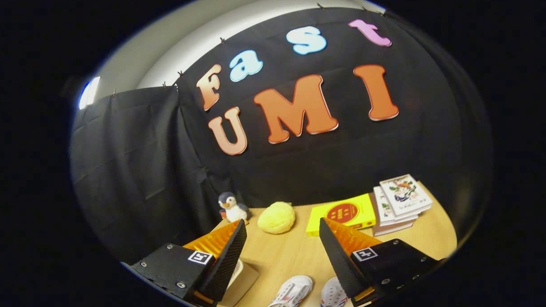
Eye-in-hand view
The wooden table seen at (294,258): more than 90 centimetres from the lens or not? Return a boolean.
False
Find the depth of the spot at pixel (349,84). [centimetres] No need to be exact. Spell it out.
Fifty-two centimetres
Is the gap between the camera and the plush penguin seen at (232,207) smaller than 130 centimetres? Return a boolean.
True
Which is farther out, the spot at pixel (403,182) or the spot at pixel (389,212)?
The spot at pixel (403,182)
